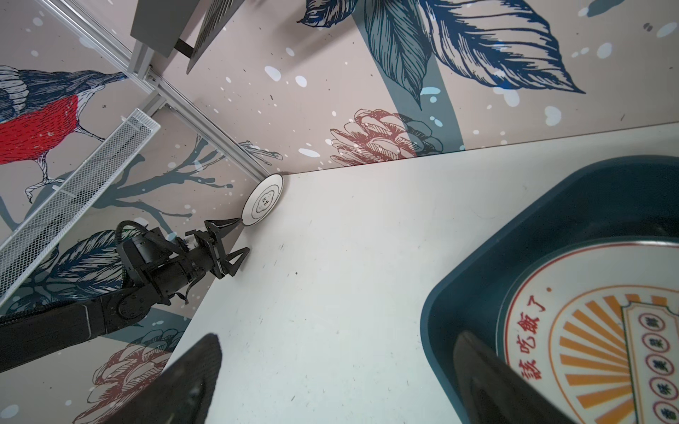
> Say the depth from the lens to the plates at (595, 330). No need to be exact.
Around 0.18 m
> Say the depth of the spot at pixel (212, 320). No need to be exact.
Around 0.57 m
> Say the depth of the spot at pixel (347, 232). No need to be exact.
Around 0.45 m
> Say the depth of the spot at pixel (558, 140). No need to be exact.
Around 0.31 m
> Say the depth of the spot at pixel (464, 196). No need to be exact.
Around 0.35 m
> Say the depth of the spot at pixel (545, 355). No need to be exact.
Around 0.19 m
